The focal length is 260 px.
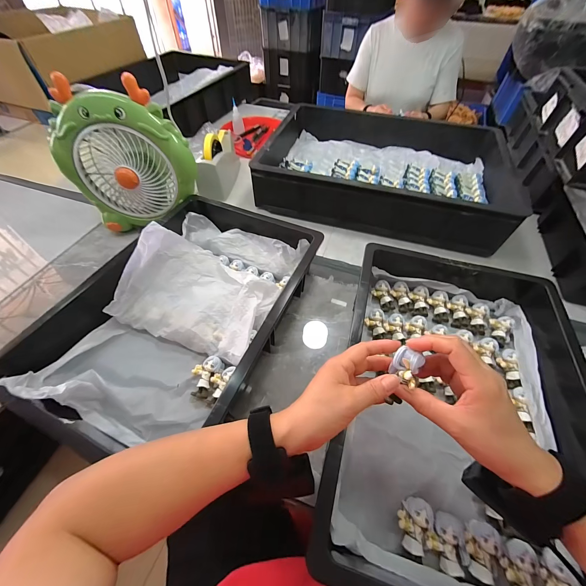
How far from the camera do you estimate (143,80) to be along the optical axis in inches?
44.40

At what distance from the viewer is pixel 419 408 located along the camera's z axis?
0.809 feet

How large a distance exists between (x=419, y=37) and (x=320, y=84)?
129.0cm

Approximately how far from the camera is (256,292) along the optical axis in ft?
1.400

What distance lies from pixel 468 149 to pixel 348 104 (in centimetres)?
61.8

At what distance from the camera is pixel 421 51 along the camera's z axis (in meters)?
0.941

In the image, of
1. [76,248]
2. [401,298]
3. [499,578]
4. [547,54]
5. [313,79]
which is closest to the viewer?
[499,578]

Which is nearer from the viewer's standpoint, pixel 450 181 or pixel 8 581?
pixel 8 581

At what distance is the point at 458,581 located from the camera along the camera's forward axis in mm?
260

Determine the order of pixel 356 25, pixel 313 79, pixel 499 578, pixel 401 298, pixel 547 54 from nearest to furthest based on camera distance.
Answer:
pixel 499 578, pixel 401 298, pixel 547 54, pixel 356 25, pixel 313 79

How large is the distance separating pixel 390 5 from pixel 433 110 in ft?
3.561

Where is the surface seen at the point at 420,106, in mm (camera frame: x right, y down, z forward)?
(514, -751, 1034)

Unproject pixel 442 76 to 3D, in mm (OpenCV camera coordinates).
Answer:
(558, -808, 957)

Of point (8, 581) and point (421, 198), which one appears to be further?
point (421, 198)

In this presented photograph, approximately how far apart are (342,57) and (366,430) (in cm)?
232.4

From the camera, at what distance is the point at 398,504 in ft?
1.032

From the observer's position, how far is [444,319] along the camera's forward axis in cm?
47.1

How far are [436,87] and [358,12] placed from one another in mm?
1117

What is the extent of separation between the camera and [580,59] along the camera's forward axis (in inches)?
49.92

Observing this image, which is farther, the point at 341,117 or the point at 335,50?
the point at 335,50

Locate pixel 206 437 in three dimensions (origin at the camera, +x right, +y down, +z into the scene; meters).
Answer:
(-0.079, 0.132, 0.235)

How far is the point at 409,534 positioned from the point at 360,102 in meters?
1.372

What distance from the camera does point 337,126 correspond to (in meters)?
0.812
